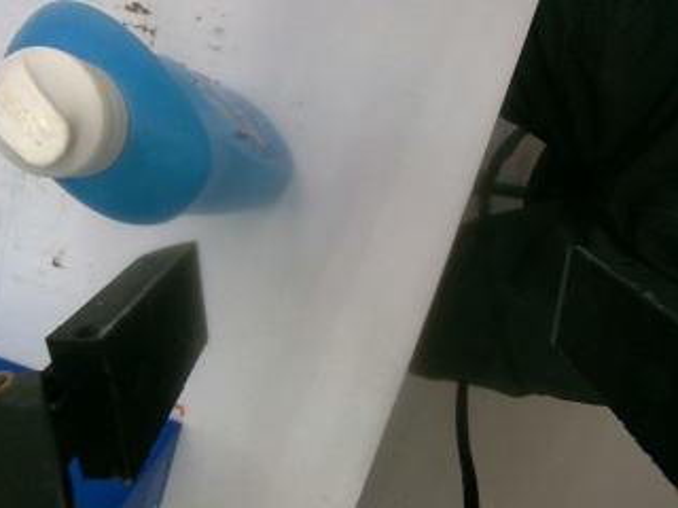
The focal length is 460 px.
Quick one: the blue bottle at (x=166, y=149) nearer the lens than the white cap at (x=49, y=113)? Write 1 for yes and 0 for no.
0
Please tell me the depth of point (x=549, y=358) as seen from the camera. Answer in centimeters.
Around 39.7 centimetres
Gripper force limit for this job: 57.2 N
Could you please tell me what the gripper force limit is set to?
57.2 N
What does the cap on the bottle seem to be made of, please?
The cap seems to be made of plastic.
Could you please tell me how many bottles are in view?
One bottle
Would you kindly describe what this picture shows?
A blue bottle with a white cap is on a white surface between two dark gripper jaws, with a blue object at the lower left and someone or something in dark fabric beyond the surface's edge.
